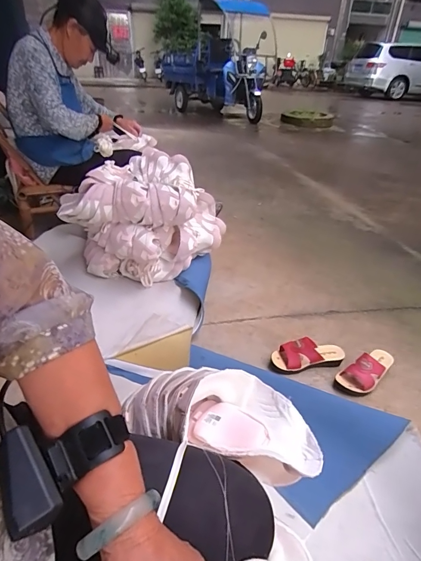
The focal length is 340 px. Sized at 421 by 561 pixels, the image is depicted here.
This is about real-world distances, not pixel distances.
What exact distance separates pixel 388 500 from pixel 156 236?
0.967 metres

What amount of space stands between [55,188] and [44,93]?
1.187ft

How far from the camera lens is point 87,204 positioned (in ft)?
3.698

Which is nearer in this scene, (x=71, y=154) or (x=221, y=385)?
(x=221, y=385)

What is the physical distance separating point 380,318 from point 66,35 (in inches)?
60.44

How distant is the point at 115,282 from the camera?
1.286m

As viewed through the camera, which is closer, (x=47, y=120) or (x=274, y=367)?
(x=274, y=367)

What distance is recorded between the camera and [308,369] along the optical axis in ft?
3.260

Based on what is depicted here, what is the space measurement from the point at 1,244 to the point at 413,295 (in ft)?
4.941

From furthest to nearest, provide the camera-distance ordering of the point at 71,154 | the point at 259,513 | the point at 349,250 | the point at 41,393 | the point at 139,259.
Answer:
the point at 349,250 > the point at 71,154 > the point at 139,259 > the point at 259,513 > the point at 41,393

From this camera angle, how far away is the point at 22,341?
0.278 m

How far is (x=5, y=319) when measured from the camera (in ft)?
0.872

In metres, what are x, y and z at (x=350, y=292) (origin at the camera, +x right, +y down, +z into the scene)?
(0.569, 0.050, 1.403)

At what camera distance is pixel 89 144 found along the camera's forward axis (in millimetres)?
1425

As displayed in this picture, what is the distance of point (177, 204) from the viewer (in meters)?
1.147

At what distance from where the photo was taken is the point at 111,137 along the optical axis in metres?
1.569

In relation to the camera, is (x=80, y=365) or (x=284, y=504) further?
(x=284, y=504)

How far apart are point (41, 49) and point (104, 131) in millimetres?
392

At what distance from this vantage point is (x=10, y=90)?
1.277 metres

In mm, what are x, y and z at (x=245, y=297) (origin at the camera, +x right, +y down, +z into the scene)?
(130, 64, 1295)

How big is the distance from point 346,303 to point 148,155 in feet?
3.165

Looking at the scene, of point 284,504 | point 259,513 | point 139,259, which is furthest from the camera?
point 139,259

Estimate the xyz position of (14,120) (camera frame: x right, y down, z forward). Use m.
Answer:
(-0.757, -0.619, 1.332)
